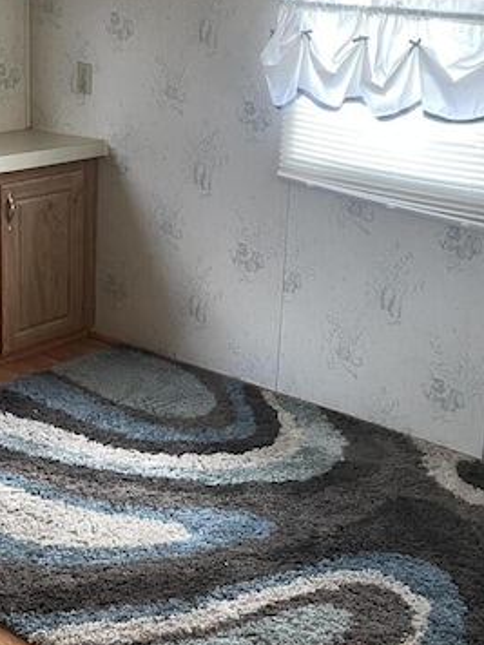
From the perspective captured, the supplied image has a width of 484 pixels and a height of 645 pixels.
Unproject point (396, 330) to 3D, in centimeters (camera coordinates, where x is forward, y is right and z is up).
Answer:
(383, 51, -2)

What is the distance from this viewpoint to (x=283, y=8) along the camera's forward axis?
377cm

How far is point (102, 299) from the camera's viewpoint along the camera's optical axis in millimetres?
4687

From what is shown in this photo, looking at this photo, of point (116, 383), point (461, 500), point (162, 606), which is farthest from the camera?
point (116, 383)

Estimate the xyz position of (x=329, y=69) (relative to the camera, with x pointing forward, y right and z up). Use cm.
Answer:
(370, 28, 82)

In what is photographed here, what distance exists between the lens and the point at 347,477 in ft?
11.7

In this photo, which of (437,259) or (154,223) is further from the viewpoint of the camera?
(154,223)

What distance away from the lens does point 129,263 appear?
14.9 feet

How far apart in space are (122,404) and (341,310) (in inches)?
32.5

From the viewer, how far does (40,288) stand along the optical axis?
4434 millimetres

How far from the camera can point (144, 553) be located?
3.06 meters

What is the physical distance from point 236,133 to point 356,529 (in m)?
1.53

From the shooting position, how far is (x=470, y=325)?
12.0 ft

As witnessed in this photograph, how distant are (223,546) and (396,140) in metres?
1.40

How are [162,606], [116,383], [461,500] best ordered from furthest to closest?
[116,383] → [461,500] → [162,606]

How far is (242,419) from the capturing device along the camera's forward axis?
396 centimetres

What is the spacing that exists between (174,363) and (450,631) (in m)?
1.89

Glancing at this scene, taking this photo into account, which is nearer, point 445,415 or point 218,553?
point 218,553

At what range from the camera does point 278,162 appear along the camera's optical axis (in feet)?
13.0

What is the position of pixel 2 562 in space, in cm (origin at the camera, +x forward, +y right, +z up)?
(298, -62, -62)

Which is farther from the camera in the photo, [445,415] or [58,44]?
[58,44]

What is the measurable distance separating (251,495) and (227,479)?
123mm

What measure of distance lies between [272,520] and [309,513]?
12 centimetres
